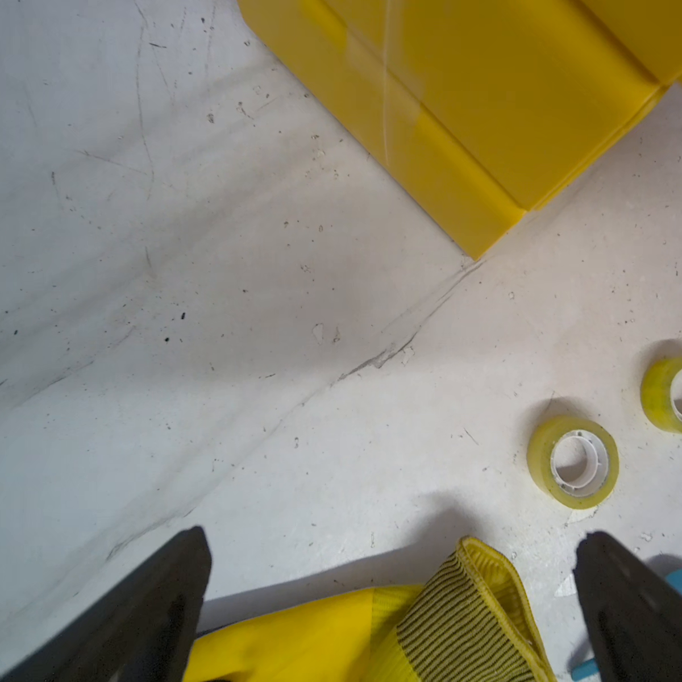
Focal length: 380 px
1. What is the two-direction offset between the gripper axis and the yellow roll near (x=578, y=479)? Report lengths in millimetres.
Move the gripper 110 millimetres to the right and 90 millimetres down.
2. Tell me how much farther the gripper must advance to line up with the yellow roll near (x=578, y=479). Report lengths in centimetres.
Still 10.9 centimetres.
